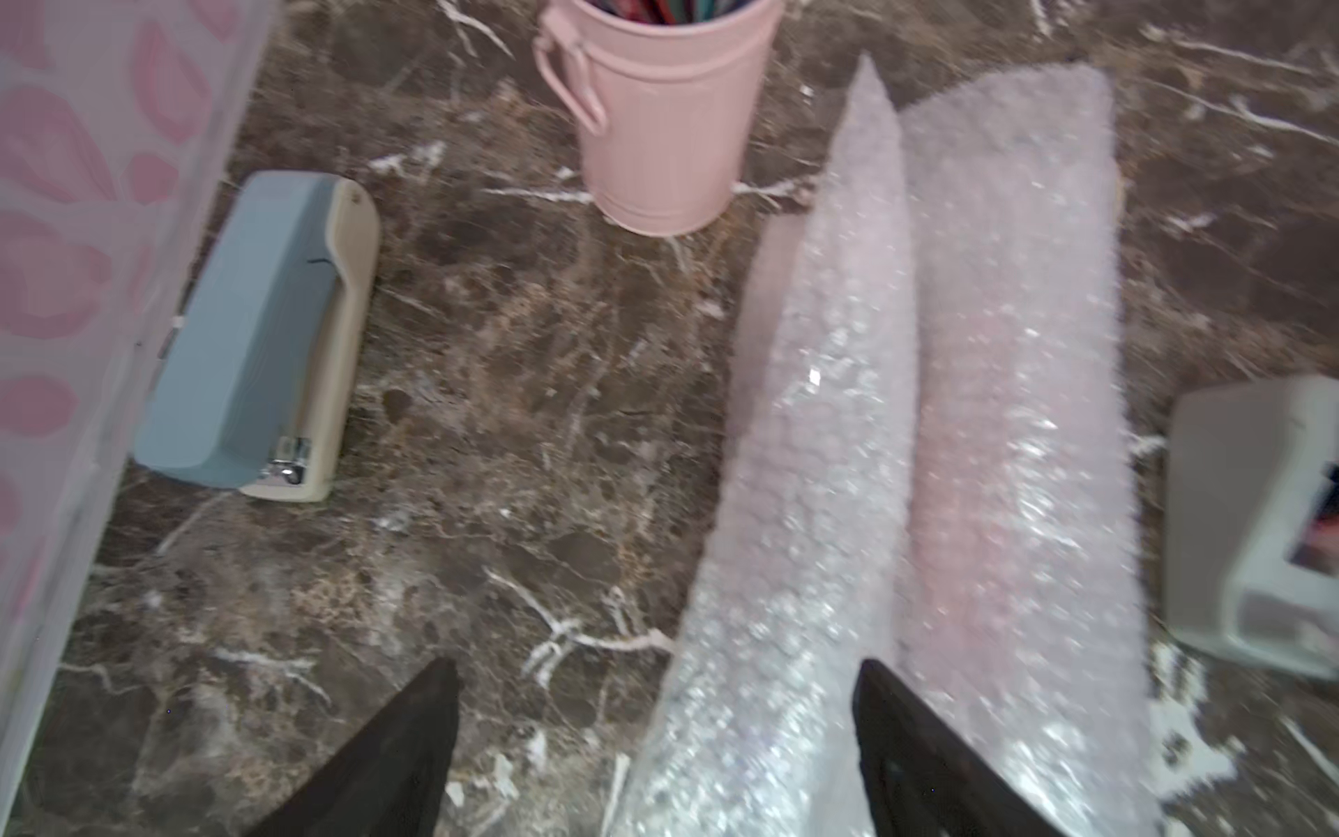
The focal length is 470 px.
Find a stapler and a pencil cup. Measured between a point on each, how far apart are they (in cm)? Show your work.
Stapler: at (248, 402), depth ~ 18.8 cm
Pencil cup: at (657, 88), depth ~ 17.5 cm
Gap in the image plane ~ 19.8 cm
Depth gap = 18.8 - 17.5 = 1.3 cm
Distance = sqrt(gap in the image plane**2 + depth gap**2) = sqrt(19.8**2 + 1.3**2) = 19.8 cm
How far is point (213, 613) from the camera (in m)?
0.224
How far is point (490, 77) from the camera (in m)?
0.287
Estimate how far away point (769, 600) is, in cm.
16.7
